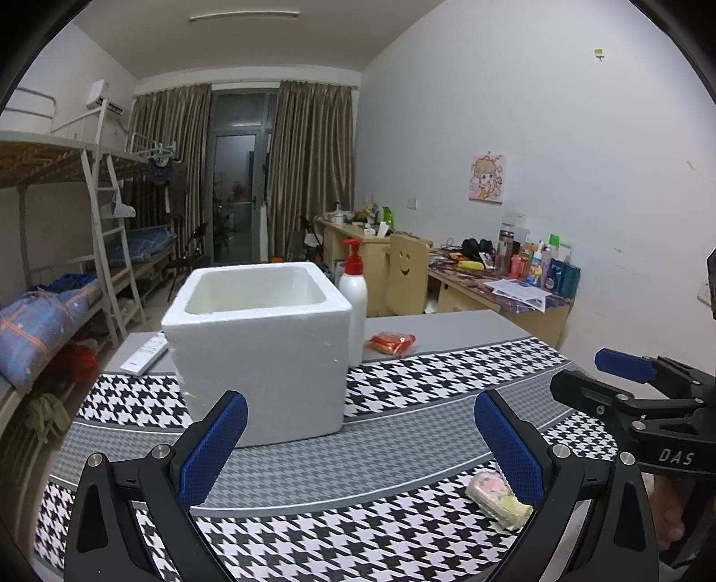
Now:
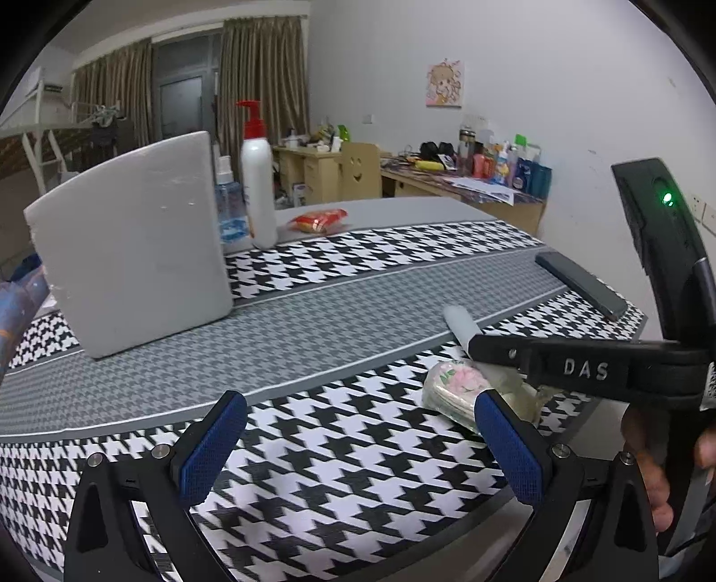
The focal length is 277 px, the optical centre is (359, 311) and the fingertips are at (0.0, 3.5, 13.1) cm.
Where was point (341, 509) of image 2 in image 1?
[407, 567]
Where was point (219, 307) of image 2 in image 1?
[334, 426]
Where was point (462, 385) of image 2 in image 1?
[491, 488]
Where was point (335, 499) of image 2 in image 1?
[404, 562]
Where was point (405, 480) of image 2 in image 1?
[445, 552]
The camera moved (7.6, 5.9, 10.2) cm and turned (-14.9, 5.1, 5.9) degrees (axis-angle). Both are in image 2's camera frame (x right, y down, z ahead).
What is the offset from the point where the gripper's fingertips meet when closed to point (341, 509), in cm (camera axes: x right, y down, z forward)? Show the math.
Match in image 1: (407, 567)
Lens distortion: too large to triangulate
Depth ≈ 11.3 cm
Right of the camera ≈ -0.9 cm
Down from the camera ≈ 9.9 cm
Offset = (right, down, depth) − fingertips = (-0.9, 9.9, 11.3) − (0.0, 3.5, 13.1) = (-0.9, 6.4, -1.8) cm
Between the fingers? no
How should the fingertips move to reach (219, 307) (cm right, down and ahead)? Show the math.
Match in image 1: (334, 426)
Lens distortion: too large to triangulate
Depth ≈ 22.0 cm
Right of the camera ≈ -12.4 cm
Down from the camera ≈ -0.4 cm
Offset = (right, down, depth) − fingertips = (-12.4, -0.4, 22.0) − (0.0, 3.5, 13.1) = (-12.4, -3.9, 8.9) cm
Between the fingers? no
